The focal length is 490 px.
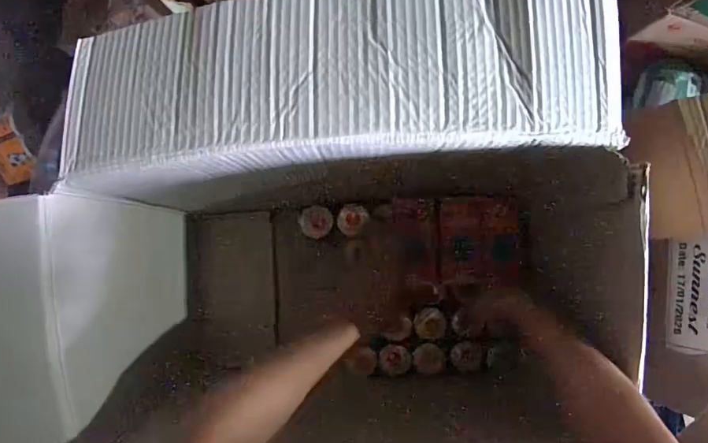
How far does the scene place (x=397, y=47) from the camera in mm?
354

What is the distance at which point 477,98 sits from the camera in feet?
1.161

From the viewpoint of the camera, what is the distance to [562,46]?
34.3cm

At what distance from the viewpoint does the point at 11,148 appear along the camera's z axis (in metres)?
1.266

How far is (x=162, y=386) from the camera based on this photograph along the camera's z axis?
45.5 cm

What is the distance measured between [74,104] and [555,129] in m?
0.404

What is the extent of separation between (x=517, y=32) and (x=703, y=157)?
236mm

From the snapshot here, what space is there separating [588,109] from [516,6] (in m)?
0.102

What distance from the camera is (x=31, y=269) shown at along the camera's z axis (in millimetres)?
347

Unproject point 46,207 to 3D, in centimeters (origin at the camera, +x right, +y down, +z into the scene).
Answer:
(-26.7, -2.3, 35.8)

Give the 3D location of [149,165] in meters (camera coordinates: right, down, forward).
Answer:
(-0.164, -0.049, 0.362)

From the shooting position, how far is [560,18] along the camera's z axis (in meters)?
0.338

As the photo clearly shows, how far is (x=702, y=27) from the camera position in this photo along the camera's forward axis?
0.631 meters

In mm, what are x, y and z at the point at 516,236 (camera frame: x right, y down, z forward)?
(203, 16, 586)

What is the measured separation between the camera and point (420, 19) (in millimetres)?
351
